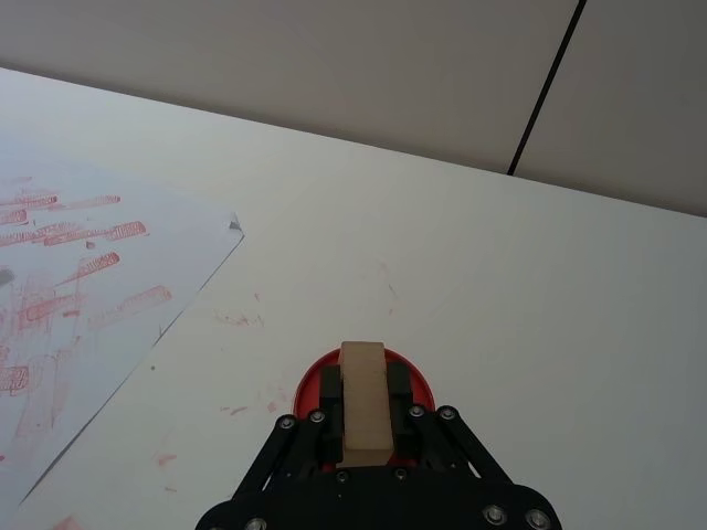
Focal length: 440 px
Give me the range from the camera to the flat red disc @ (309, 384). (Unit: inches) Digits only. 7.5
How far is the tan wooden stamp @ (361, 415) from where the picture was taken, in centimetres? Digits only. 15.3
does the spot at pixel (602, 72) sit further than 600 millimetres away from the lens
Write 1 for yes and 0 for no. 0
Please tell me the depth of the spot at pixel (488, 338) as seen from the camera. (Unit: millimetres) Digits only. 236
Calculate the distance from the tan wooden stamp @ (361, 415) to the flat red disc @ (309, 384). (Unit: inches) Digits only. 1.7
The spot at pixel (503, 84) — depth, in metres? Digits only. 0.293
